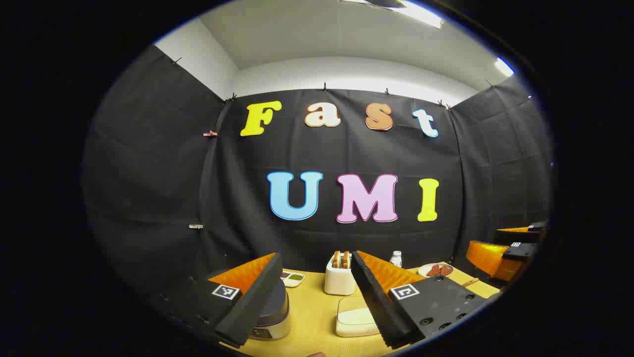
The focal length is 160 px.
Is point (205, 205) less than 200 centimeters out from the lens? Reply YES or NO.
YES
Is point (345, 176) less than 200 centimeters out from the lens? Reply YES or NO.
YES
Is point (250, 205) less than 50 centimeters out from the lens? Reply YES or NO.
NO
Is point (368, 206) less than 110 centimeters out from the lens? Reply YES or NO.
YES
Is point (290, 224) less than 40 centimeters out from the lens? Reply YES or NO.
NO
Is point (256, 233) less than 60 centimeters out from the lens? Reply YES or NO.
NO
